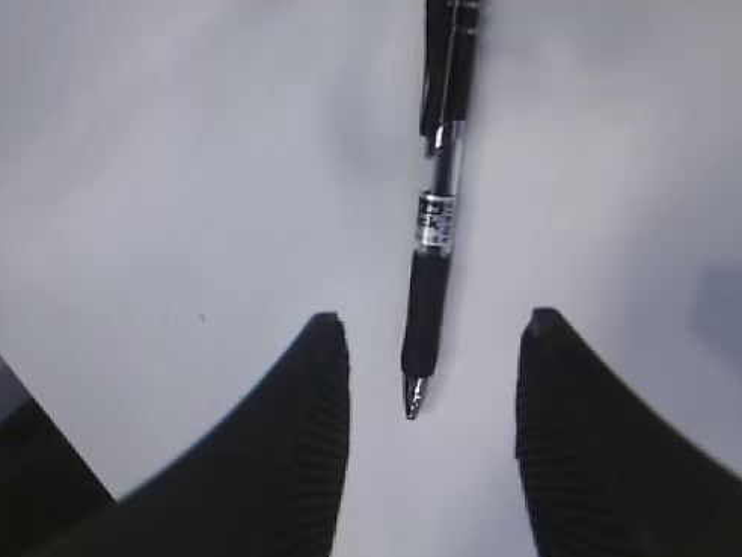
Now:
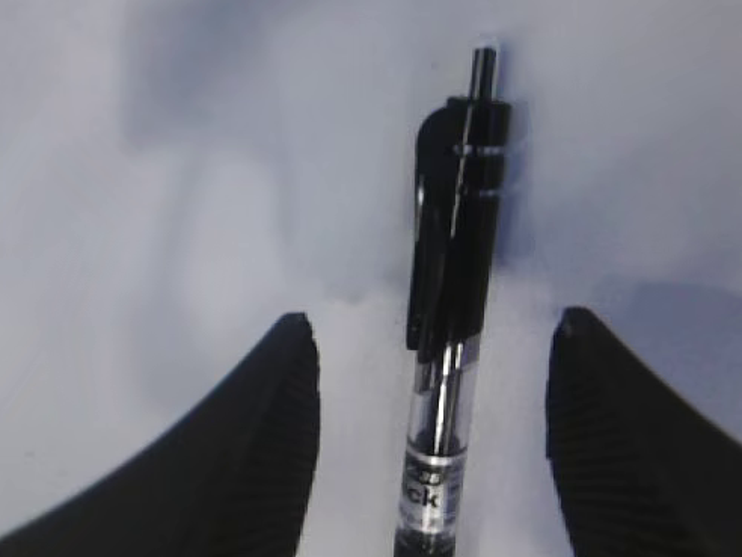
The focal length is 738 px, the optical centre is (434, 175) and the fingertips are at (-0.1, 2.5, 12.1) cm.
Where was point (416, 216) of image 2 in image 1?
[425, 49]
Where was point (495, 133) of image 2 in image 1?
out of view
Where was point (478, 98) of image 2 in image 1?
out of view
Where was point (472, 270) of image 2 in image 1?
[460, 79]
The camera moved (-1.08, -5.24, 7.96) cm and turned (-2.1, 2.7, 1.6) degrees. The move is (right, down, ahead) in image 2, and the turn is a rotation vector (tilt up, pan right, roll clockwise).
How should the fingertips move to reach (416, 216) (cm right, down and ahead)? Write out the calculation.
In image 1: (425, 49)
Lens distortion: small
Corrected for the turn = (425, 49) rotated by (2.1, -2.7, -1.6) degrees = (386, 22)
Disparity in y = 22 − 216 = -194 px
Pixels from centre = 22 − 175 = -153 px
Depth = (focal length × move down − pixels from centre × move ahead) / disparity = (738 × (-5.24) − (-153) × 7.96) / (-194) = (-3867.12 − (-1217.88)) / (-194) = -2649.24 / (-194) = 13.7 cm
Right of the camera = (x − centre x) × depth / focal length = (416 − 434) × 13.7 / 738 = -0.3 cm
Down from the camera = (y − centre y) × depth / focal length = (216 − 175) × 13.7 / 738 = 0.8 cm
Offset = (right, down, depth) − fingertips = (-0.3, 0.8, 13.7) − (-0.1, 2.5, 12.1) = (-0.2, -1.7, 1.6) cm
Would the fingertips close on that exact spot? no
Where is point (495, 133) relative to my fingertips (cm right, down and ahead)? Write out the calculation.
In image 1: out of view, so can't triangulate
Depth by eye ≈ 13.1 cm
Right of the camera = (x − centre x) × depth / focal length = (495 − 434) × 13.1 / 738 = 1.1 cm
Down from the camera = (y − centre y) × depth / focal length = (133 − 175) × 13.1 / 738 = -0.7 cm
Offset = (right, down, depth) − fingertips = (1.1, -0.7, 13.1) − (-0.1, 2.5, 12.1) = (1.2, -3.2, 1.0) cm
Would the fingertips close on that exact spot? no
